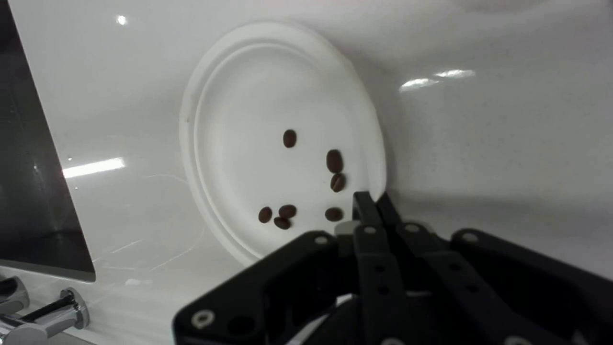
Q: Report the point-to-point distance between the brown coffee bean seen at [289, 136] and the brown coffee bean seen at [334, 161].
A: 31 mm
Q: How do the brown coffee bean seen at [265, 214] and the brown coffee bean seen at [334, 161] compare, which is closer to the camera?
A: the brown coffee bean seen at [334, 161]
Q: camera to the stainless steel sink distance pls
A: 442 mm
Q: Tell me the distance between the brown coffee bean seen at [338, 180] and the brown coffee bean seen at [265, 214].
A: 61 mm
